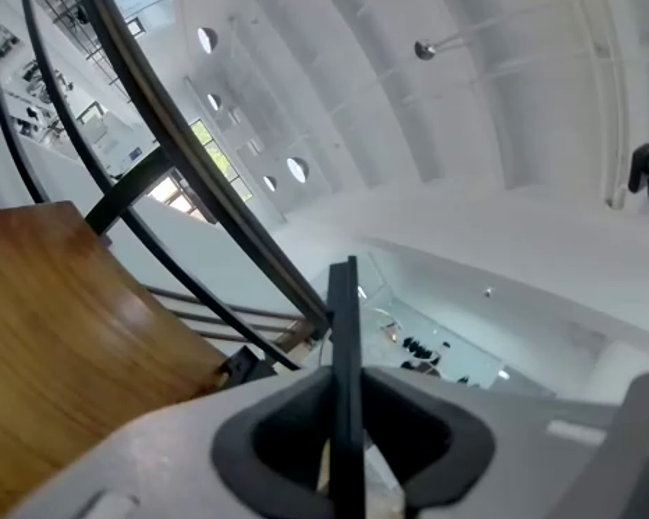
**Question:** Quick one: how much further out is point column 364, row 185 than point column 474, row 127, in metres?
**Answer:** 2.69

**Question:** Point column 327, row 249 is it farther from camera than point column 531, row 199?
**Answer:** Yep

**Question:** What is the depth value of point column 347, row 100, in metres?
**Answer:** 3.55

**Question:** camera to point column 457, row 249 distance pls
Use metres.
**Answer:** 1.92

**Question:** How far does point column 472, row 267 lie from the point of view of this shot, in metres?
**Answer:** 1.67

